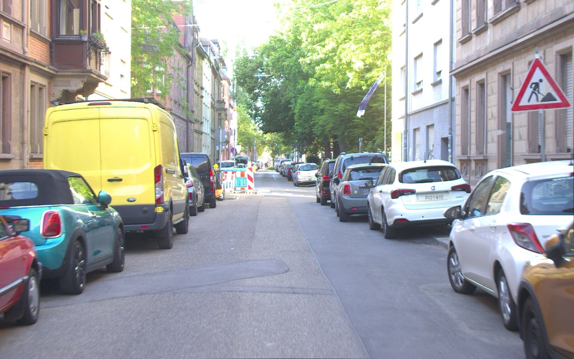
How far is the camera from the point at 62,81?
30026 millimetres

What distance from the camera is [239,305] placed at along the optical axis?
1060 cm

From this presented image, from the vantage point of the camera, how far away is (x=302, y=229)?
75.3 feet

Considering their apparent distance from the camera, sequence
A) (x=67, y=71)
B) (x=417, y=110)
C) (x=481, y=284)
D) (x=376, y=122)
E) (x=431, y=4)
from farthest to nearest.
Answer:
(x=376, y=122), (x=417, y=110), (x=431, y=4), (x=67, y=71), (x=481, y=284)

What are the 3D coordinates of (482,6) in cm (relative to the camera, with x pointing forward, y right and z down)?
(2834, 547, -467)

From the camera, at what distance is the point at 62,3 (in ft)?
98.2

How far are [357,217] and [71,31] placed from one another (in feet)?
38.4

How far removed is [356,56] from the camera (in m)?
49.9

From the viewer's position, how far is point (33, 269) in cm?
921

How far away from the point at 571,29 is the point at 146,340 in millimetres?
13392

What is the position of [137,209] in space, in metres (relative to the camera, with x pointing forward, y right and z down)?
(16.45, -2.38, 0.54)

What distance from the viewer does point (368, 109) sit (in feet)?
209

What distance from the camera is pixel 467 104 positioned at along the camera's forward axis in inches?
1201

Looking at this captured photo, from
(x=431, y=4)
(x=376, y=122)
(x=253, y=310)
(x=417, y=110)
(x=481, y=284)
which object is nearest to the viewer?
(x=253, y=310)

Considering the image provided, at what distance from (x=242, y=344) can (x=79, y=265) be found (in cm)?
340

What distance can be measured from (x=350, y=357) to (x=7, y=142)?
58.8 ft

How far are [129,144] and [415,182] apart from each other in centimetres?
582

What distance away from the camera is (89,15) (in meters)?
30.2

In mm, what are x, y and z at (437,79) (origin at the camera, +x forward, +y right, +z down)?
(36358, 5421, -3398)

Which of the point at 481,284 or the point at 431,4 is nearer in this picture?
the point at 481,284

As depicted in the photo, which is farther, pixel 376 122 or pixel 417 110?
pixel 376 122

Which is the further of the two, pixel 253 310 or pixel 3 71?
pixel 3 71

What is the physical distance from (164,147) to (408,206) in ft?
17.6
